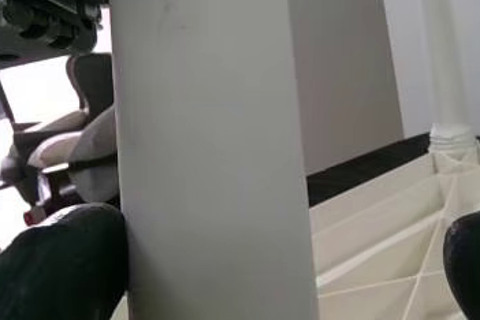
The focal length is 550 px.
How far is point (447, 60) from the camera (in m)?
0.554
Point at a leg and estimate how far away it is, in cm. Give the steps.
Pixel: (218, 204)
Opposite edges: (121, 198), (305, 186)
Apparent size = √((305 - 121)² + (198 - 186)²) = 184 px
Real size ≈ 3.2 cm
Depth = focal length × real size / apparent size = 550 × 3.2 / 184 = 9.6 cm
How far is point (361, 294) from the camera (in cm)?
37.4
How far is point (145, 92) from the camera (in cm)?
9.2
